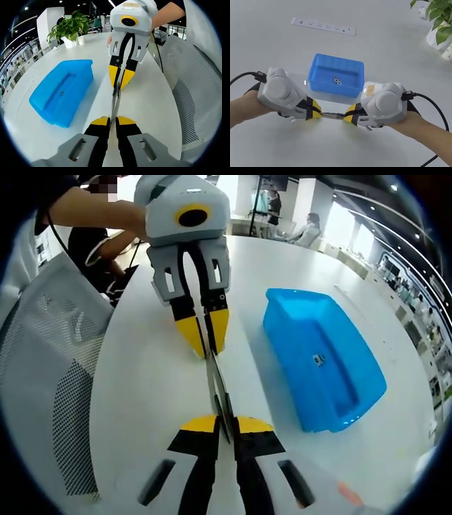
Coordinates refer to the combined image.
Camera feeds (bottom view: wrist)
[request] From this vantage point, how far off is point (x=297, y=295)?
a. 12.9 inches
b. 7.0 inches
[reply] b
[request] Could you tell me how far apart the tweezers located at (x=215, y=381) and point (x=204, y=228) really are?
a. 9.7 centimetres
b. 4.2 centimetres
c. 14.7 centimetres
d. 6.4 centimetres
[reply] c
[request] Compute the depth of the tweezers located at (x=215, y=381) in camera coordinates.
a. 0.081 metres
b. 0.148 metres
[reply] b
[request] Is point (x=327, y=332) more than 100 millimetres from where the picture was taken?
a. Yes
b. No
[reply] a
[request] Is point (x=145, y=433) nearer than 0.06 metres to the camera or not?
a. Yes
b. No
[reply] b
